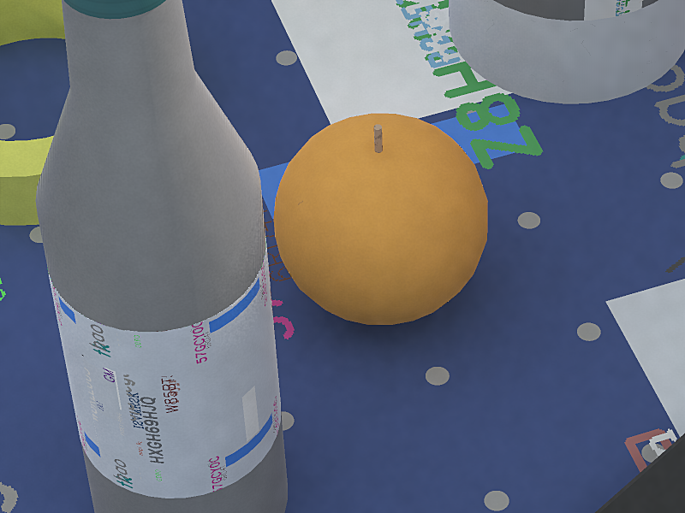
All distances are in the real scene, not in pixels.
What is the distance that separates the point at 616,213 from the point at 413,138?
0.312 ft

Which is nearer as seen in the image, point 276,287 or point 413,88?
point 276,287

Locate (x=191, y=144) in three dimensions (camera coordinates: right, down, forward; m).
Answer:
(-0.038, -0.029, 0.619)

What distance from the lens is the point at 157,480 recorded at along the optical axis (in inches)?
27.47

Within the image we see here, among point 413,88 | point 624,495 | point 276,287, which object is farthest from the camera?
point 413,88

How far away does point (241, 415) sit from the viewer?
0.688 m

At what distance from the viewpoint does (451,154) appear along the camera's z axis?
76.8 centimetres

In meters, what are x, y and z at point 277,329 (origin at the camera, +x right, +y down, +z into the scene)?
(-0.021, 0.024, 0.796)

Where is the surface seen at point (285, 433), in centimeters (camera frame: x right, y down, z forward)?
(-1.8, 5.6, 76.8)

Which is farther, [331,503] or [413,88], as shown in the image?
[413,88]

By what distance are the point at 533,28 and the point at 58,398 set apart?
0.207 meters

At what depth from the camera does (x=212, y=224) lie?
2.069ft

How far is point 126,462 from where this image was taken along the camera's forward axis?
0.695 metres

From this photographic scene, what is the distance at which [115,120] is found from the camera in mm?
608

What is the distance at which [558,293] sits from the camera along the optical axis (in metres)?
0.802

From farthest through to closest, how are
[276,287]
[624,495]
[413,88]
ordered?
[413,88], [276,287], [624,495]

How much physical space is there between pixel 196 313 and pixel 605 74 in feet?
0.838

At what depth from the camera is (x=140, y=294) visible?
2.087 ft

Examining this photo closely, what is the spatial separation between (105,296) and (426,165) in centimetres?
15.3

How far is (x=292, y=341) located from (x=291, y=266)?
0.104 feet

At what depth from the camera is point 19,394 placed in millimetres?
782

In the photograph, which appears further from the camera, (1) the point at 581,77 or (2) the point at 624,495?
(1) the point at 581,77

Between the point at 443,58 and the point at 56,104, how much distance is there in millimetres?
140
